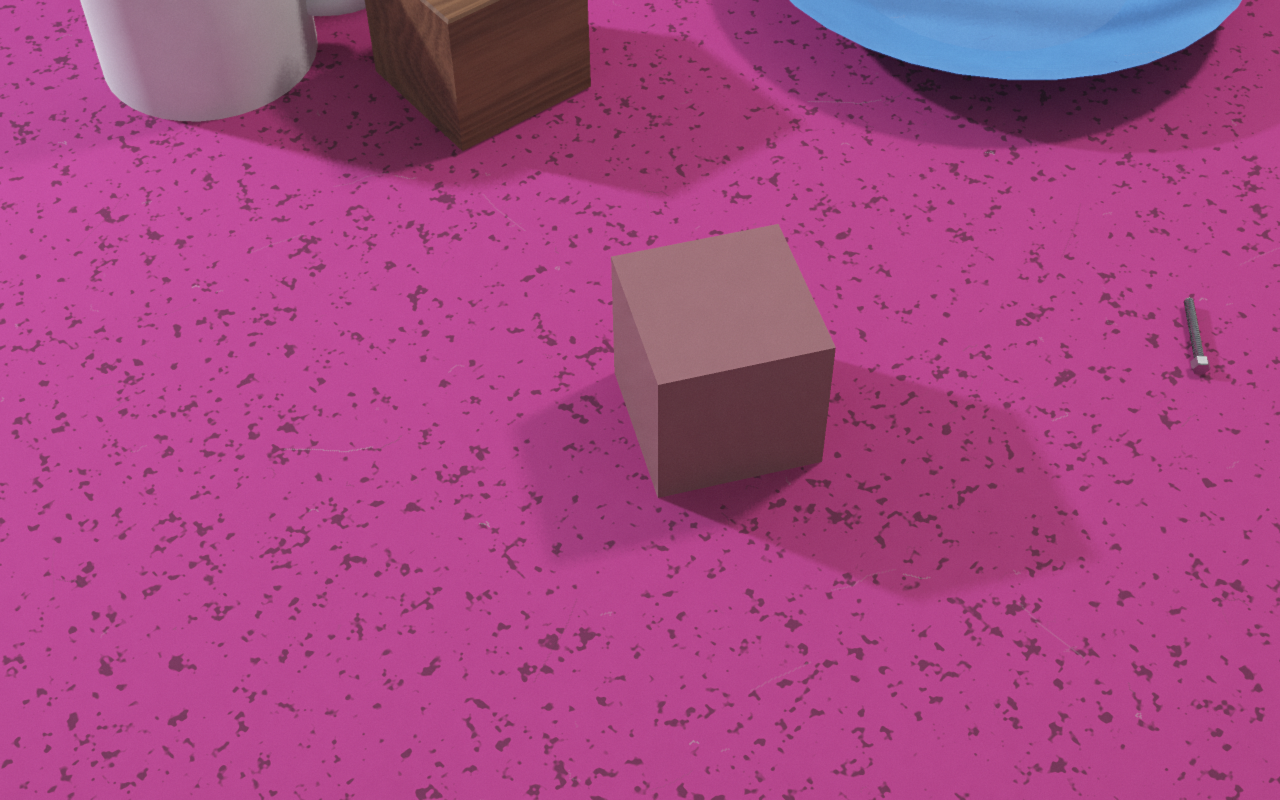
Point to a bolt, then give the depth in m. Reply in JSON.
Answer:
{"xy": [1195, 337], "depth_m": 0.492}

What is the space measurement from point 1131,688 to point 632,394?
151mm

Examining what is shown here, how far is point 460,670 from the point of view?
426mm

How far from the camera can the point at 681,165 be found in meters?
0.547

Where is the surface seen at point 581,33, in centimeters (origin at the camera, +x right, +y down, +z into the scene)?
(-1.9, -11.9, 55.2)

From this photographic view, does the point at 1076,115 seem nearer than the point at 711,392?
No

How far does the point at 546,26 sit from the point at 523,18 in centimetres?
1.1

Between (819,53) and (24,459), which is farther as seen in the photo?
(819,53)

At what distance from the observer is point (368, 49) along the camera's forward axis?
586 mm

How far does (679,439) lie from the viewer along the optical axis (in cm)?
44.3

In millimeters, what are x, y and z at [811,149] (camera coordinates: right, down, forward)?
(56, -81, 551)

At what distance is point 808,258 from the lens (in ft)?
1.703

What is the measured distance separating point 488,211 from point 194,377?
106 millimetres

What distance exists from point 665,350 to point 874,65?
0.193 metres

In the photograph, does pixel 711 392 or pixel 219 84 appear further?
pixel 219 84

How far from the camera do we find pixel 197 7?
0.529 m

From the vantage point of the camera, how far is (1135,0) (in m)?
0.592

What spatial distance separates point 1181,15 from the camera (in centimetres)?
57.0
